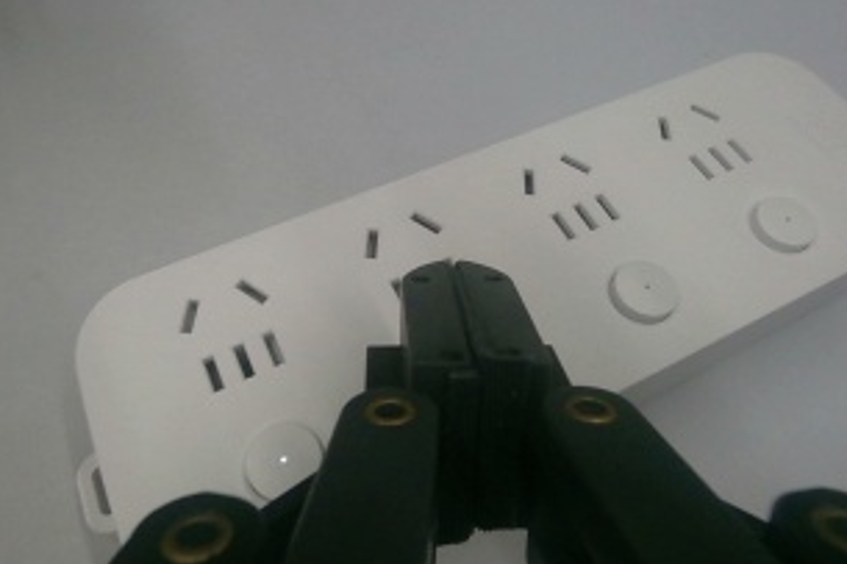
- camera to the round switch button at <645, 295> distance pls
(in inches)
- about 5.2 inches
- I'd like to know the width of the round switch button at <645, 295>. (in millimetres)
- about 15 millimetres
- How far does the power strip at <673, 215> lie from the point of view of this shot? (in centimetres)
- about 14.4 centimetres
